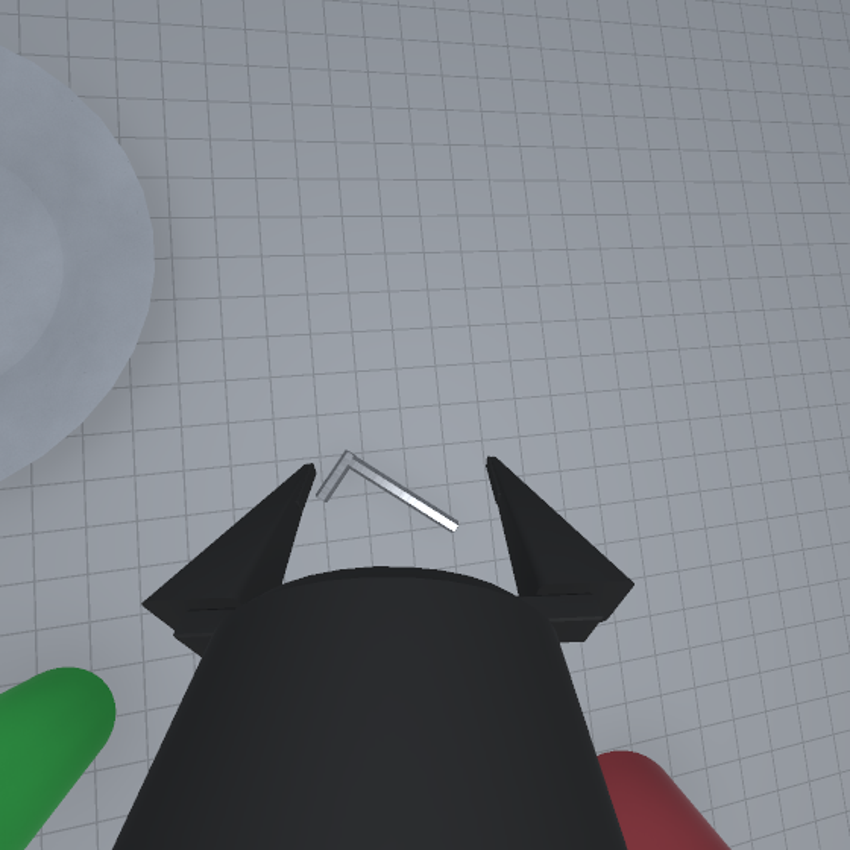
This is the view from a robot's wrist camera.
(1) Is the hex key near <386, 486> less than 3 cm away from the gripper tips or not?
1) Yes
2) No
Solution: 2
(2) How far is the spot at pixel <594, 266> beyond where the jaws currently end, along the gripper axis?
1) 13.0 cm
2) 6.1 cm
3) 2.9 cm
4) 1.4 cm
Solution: 1
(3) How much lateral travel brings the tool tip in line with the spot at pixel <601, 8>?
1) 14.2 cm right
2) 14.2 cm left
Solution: 1
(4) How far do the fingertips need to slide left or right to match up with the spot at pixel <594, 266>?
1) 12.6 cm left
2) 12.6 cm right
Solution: 2
